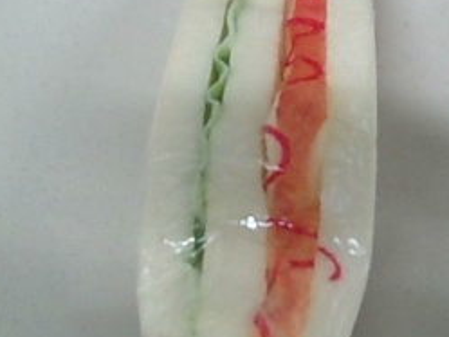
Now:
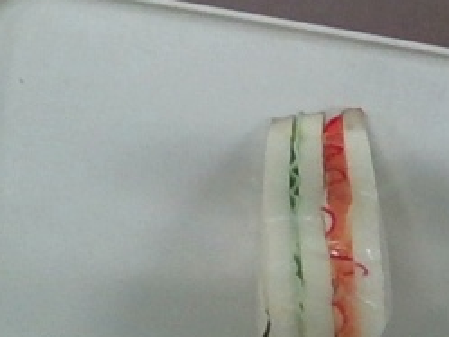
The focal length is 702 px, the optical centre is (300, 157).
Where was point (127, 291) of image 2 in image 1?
[0, 261]
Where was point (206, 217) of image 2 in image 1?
[114, 145]
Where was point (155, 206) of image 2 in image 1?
[34, 128]
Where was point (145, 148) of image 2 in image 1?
[11, 35]
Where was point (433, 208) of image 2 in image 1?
out of view
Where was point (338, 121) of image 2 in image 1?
out of view
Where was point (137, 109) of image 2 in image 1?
out of view
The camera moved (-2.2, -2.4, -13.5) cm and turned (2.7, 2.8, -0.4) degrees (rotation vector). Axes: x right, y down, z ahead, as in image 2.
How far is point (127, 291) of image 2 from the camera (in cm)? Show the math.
In image 1: (0, 261)
Lens distortion: small
Without the rotation = (0, 261) rotated by (-2.7, -2.8, 0.4) degrees = (-45, 296)
Parallax in x = -45 - 127 = -172 px
Pixels from centre = -45 - 300 = -345 px
Depth = (focal length × move right - pixels from centre × move ahead) / parallax = (702 × (-2.2) - (-345) × (-13.5)) / (-172) = (-1544.4 - 4657.5) / (-172) = -6201.9 / (-172) = 36.1 cm
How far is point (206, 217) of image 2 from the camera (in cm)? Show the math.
In image 1: (114, 145)
Lens distortion: small
Without the rotation = (114, 145) rotated by (-2.7, -2.8, 0.4) degrees = (77, 177)
Parallax in x = 77 - 206 = -129 px
Pixels from centre = 77 - 300 = -223 px
Depth = (focal length × move right - pixels from centre × move ahead) / parallax = (702 × (-2.2) - (-223) × (-13.5)) / (-129) = (-1544.4 - 3010.5) / (-129) = -4554.9 / (-129) = 35.3 cm
